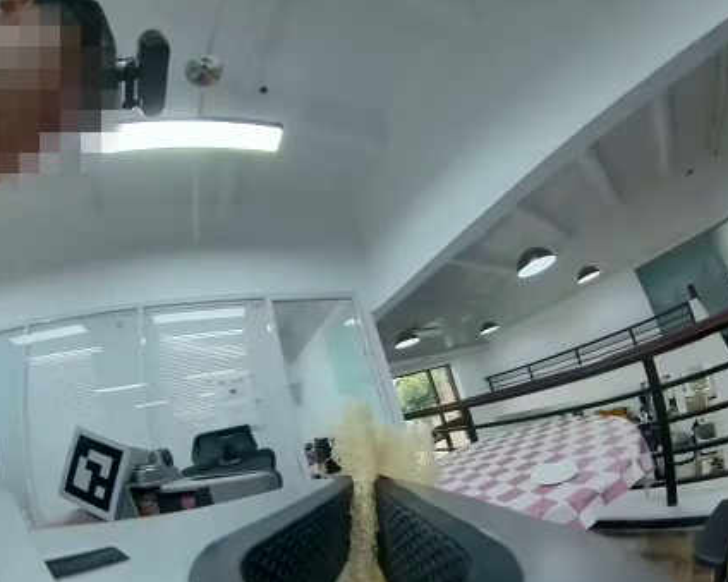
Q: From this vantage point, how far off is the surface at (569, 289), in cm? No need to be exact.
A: 554 centimetres from the camera.
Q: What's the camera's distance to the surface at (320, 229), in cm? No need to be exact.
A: About 311 centimetres.
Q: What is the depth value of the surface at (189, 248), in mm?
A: About 2254 millimetres.
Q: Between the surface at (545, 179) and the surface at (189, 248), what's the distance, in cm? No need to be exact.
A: That's roughly 295 centimetres.
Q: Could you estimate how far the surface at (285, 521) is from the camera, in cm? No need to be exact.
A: Somewhere near 5 centimetres.
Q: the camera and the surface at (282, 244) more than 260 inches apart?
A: no
